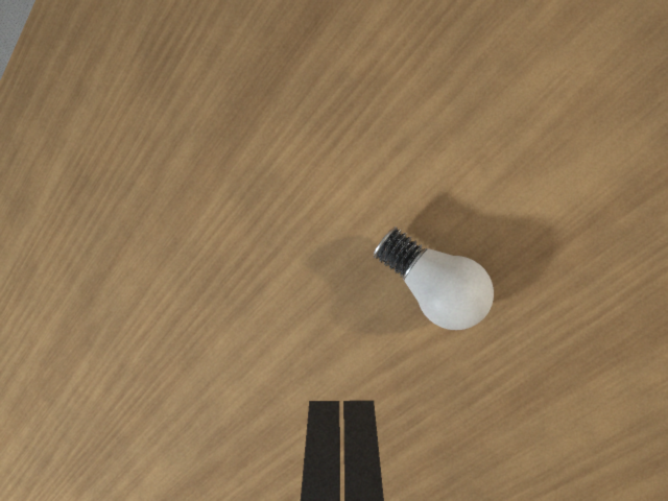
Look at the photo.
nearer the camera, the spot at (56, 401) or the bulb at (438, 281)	The bulb at (438, 281).
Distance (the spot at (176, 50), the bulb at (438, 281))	28.3 cm.
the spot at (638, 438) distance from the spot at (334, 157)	26.4 cm.
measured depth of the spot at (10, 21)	152.0 cm.
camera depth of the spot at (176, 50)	36.5 cm.
